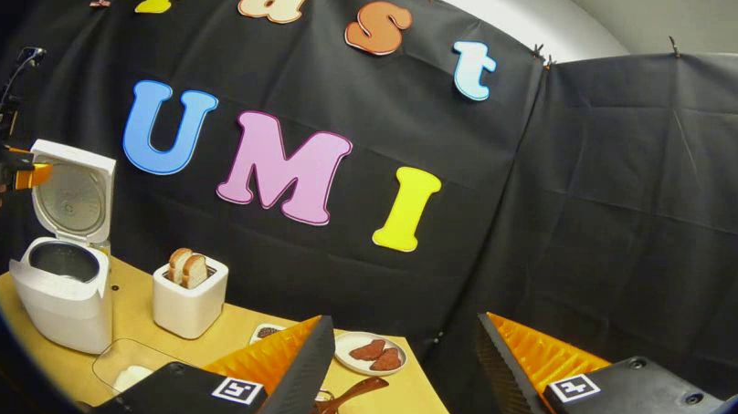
The z-distance from the camera to the surface at (451, 155) is 96.4 centimetres.
The straight-line distance between the surface at (357, 132) and the surface at (464, 237) is 55.7 centimetres.
When the surface at (464, 237) and the surface at (592, 217) are compared by camera distance, the farther is the surface at (464, 237).
Of the surface at (357, 132) and the surface at (508, 31), the one with the larger depth is the surface at (508, 31).
The surface at (573, 260) and the surface at (592, 217) sit about 16.3 centimetres from each other.
